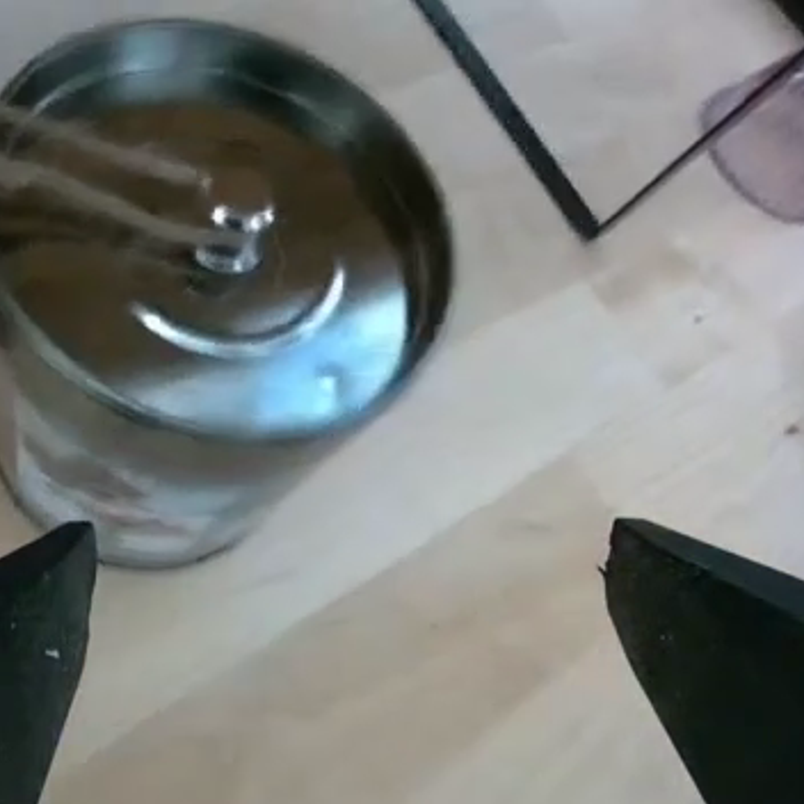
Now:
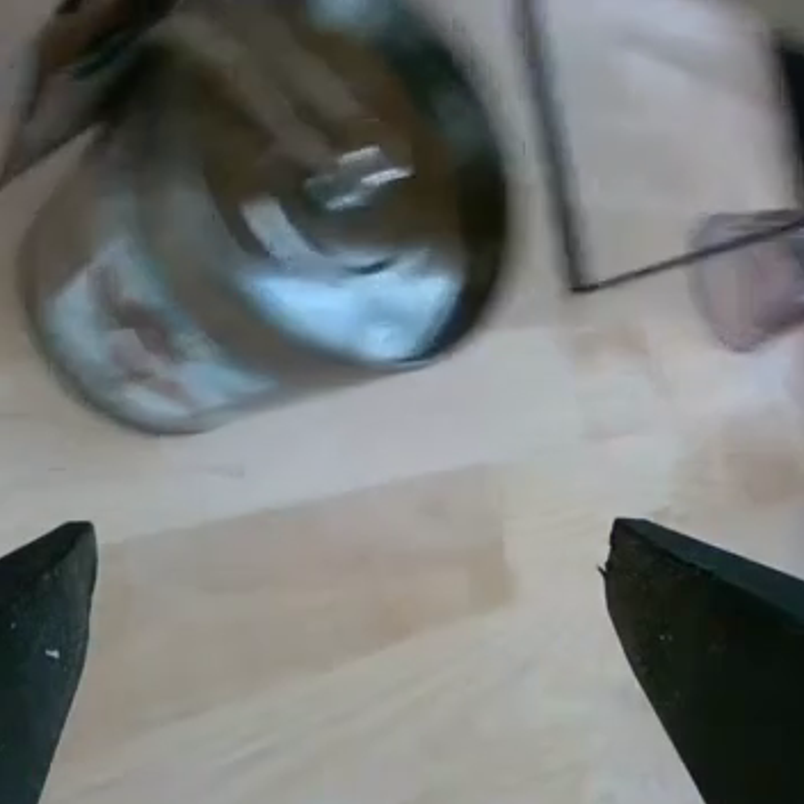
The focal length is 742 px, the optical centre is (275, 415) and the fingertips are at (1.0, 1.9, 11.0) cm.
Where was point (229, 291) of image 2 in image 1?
[140, 420]
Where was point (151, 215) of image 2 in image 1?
[29, 380]
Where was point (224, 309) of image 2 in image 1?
[143, 438]
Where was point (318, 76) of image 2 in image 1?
[146, 153]
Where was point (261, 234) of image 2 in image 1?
[169, 335]
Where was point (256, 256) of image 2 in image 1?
[167, 368]
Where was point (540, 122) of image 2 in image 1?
[474, 86]
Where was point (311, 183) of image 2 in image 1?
[202, 256]
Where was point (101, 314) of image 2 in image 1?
[50, 478]
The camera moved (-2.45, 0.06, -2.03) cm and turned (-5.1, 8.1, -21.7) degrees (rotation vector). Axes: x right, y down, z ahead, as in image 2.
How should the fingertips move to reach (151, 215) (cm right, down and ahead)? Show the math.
Same point in image 1: (29, 380)
Lens distortion: small
Corrected for the turn = (29, 380) rotated by (5.1, -8.1, 21.7) degrees = (-50, 195)
Disparity in x = -50 - 151 = -201 px
Pixels from centre = -50 - 275 = -325 px
Depth = (focal length * move right - pixels from centre * move ahead) / disparity = (742 * (-2.45) - (-325) * (-2.03)) / (-201) = (-1817.9 - 659.75) / (-201) = -2477.65 / (-201) = 12.3 cm
Right of the camera = (x - centre x) * depth / focal length = (151 - 275) * 12.3 / 742 = -2.1 cm
Down from the camera = (y - centre y) * depth / focal length = (215 - 415) * 12.3 / 742 = -3.3 cm
From the fingertips = (right, down, depth) - fingertips = (-2.1, -3.3, 12.3) - (1.0, 1.9, 11.0) = (-3.1, -5.2, 1.3) cm
Would the fingertips close on that exact spot? no
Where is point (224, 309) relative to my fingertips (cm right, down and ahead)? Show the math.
Same point in image 1: (143, 438)
Lens distortion: small
Corrected for the turn = (143, 438) rotated by (5.1, -8.1, 21.7) degrees = (46, 300)
Disparity in x = 46 - 224 = -178 px
Pixels from centre = 46 - 275 = -229 px
Depth = (focal length * move right - pixels from centre * move ahead) / disparity = (742 * (-2.45) - (-229) * (-2.03)) / (-178) = (-1817.9 - 464.87) / (-178) = -2282.77 / (-178) = 12.8 cm
Right of the camera = (x - centre x) * depth / focal length = (224 - 275) * 12.8 / 742 = -0.9 cm
Down from the camera = (y - centre y) * depth / focal length = (309 - 415) * 12.8 / 742 = -1.8 cm
From the fingertips = (right, down, depth) - fingertips = (-0.9, -1.8, 12.8) - (1.0, 1.9, 11.0) = (-1.9, -3.7, 1.8) cm
Would the fingertips close on that exact spot? no
